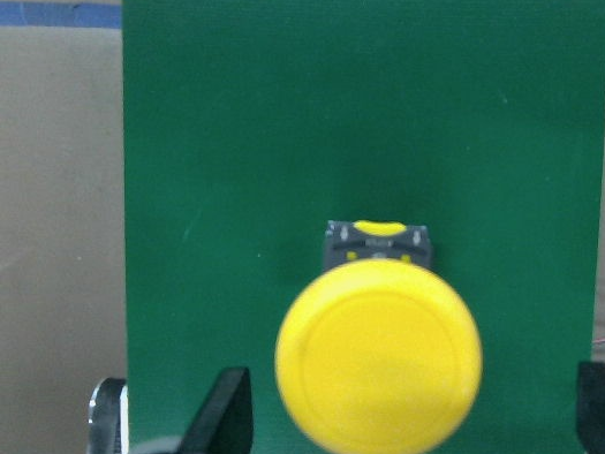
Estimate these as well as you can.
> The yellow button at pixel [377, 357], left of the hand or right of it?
Left
